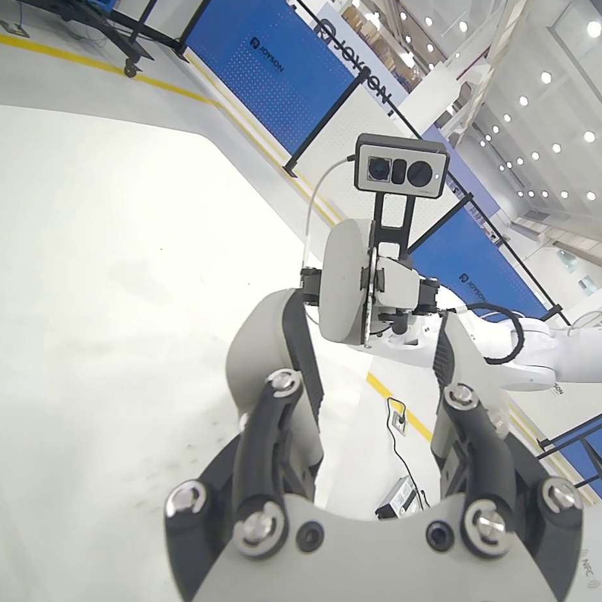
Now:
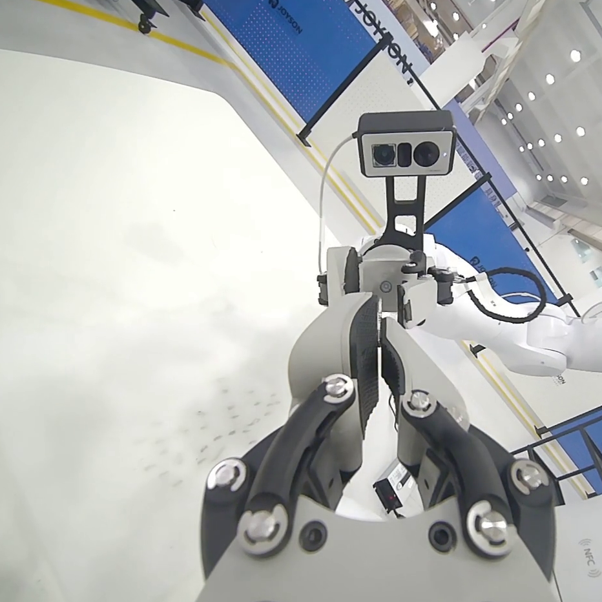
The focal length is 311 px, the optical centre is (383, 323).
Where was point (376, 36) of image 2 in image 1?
[354, 71]
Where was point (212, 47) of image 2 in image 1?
[197, 87]
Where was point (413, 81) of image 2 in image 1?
[392, 112]
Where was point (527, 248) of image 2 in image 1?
[513, 262]
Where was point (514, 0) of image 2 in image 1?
[484, 30]
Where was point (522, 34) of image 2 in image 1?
[493, 61]
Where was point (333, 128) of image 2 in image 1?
[318, 158]
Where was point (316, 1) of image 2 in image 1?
[296, 41]
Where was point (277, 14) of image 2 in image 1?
[259, 54]
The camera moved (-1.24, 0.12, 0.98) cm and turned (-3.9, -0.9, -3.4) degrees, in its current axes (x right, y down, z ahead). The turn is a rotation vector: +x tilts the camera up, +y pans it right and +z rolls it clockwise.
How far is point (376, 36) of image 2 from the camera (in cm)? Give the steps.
Same point in image 1: (354, 71)
Lens distortion: too large to triangulate
Estimated depth ≈ 238.4 cm
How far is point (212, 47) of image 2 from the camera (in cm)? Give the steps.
Same point in image 1: (197, 87)
Lens distortion: too large to triangulate
Estimated depth ≈ 233.3 cm
